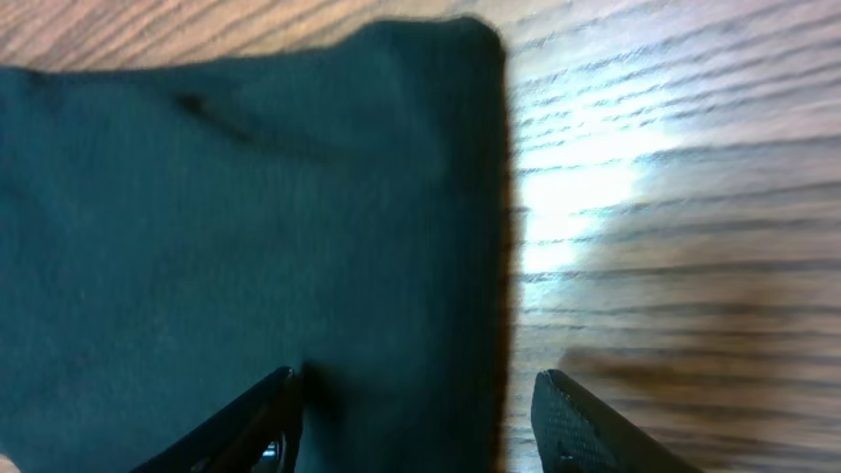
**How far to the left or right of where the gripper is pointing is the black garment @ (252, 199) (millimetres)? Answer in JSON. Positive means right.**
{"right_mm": -54}

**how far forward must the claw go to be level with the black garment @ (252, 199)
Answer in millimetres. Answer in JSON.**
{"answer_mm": 61}

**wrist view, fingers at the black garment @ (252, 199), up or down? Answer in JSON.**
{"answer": "up"}

